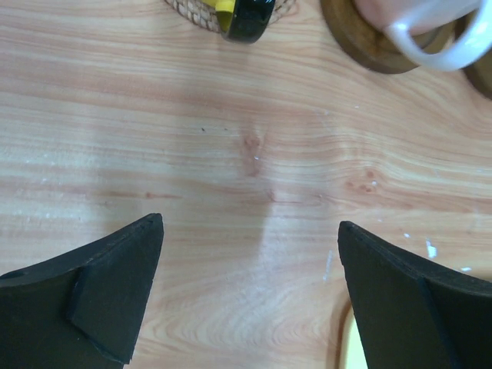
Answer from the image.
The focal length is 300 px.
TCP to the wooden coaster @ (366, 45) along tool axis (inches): 4.8
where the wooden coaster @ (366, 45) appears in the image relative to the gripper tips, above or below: above
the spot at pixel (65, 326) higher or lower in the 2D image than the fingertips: lower
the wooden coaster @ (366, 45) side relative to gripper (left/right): right
